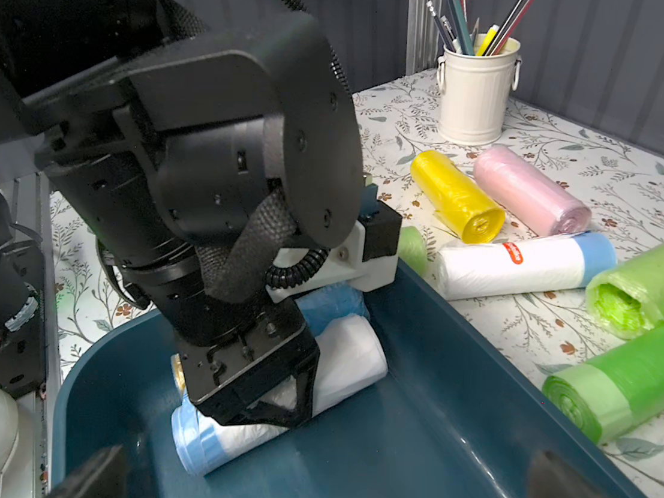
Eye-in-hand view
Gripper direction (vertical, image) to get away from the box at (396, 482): up.
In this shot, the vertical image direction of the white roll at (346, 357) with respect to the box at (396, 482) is up.
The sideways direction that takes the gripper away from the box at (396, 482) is left.
